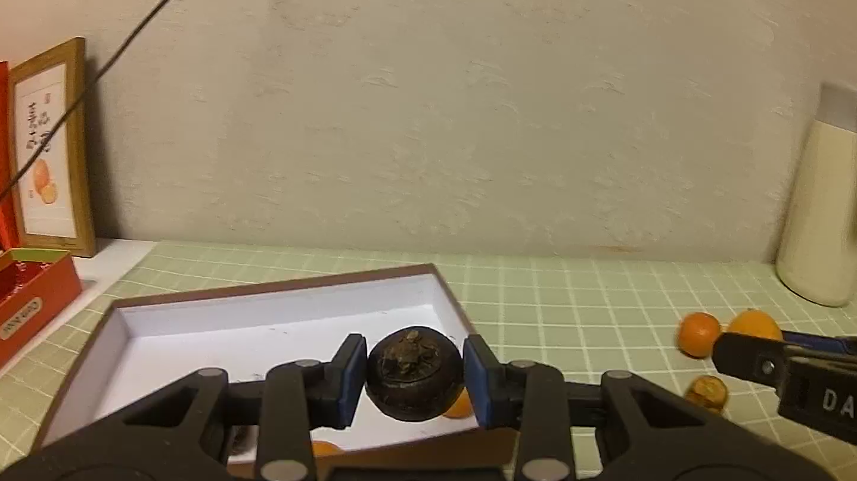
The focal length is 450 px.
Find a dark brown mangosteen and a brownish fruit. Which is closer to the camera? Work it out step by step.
Dark brown mangosteen: pixel (414, 372), depth ≈ 13.5 cm
Brownish fruit: pixel (706, 393), depth ≈ 26.6 cm
Compare the depths: 13.5 < 26.6
Closer to the camera: dark brown mangosteen
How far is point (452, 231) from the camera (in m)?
0.560
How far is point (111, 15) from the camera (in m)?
0.491
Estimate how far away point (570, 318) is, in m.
0.411
